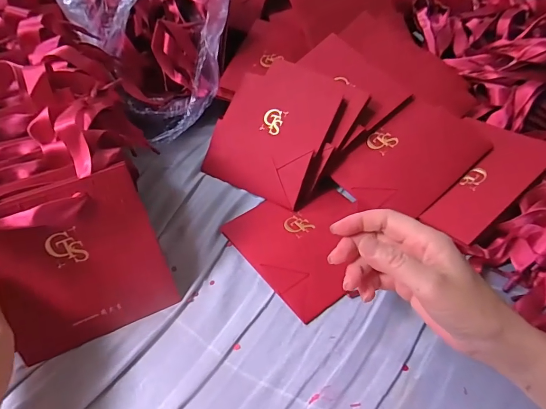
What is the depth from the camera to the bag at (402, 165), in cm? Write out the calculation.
Edges: (360, 208), (456, 117)
Real size across the line of sight ≈ 14.6 cm
Size in pixels = √((456 - 360)² + (208 - 117)²) = 132 px
Focal length ≈ 360 px
Distance from the camera = focal length · real size / size in pixels = 360 · 14.6 / 132 = 39.8 cm
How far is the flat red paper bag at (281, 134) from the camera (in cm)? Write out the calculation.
Edges: (300, 66), (245, 190)
Real size across the line of sight ≈ 16.4 cm
Size in pixels = √((300 - 245)² + (190 - 66)²) = 136 px
Distance from the camera = focal length · real size / size in pixels = 360 · 16.4 / 136 = 43.4 cm
